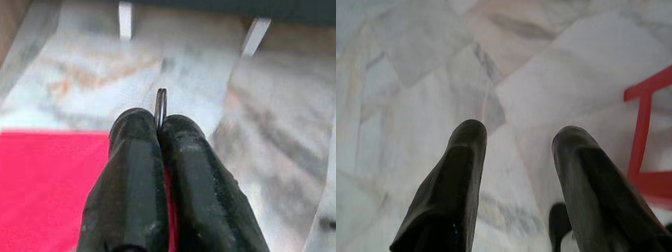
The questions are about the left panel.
How far is it from point 134,38 over to point 217,83 (centimeters)?
Answer:
~32.2 cm
How far is it from point 69,88 over to point 21,53 (centimeters)?
Answer:
~22.2 cm
How far is it from point 63,50 over to point 84,152 (centimeters)?
Answer:
~75.3 cm
Point 63,50 — depth (centimeters)?
Answer:
~94.4 cm
For my depth test, please say which of point 134,38 and point 84,152 is the farther object.
Answer:
point 134,38
Tell me the distance between the camera and point 69,88. [centimeters]
Answer:
~87.6 cm
